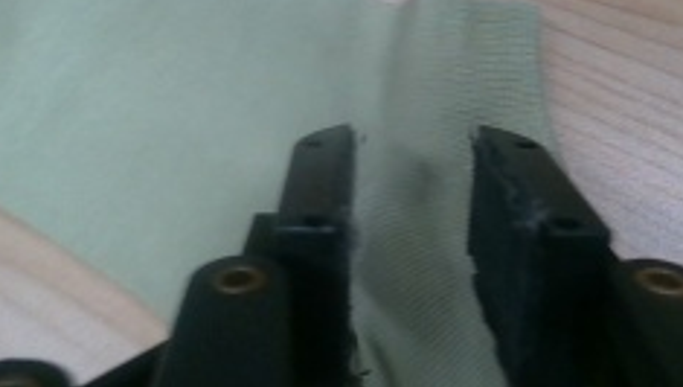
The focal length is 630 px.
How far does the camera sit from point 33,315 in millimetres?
126

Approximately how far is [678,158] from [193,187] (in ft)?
0.310

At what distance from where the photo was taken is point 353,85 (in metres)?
0.118

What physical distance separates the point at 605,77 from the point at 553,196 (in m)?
0.064

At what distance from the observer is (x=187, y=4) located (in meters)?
0.126

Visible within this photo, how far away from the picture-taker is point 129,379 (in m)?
0.066

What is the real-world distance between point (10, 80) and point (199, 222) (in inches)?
1.93

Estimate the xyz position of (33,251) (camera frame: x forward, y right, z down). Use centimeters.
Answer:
(12.9, -6.2, 1.2)

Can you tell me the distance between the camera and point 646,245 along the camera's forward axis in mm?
121

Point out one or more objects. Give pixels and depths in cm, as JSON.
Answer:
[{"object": "ribbed cuff", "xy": [428, 210], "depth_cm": 10.2}]

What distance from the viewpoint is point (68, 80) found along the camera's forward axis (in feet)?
0.395

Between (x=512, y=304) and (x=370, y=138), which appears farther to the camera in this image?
(x=370, y=138)

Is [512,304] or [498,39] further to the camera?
[498,39]

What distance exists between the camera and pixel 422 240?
10.0 cm

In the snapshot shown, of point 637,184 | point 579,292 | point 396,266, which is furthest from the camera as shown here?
point 637,184

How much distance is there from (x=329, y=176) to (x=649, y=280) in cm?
4.1

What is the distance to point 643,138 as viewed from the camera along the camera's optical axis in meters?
0.126

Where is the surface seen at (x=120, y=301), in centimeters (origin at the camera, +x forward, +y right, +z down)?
(12.2, -4.2, 2.0)
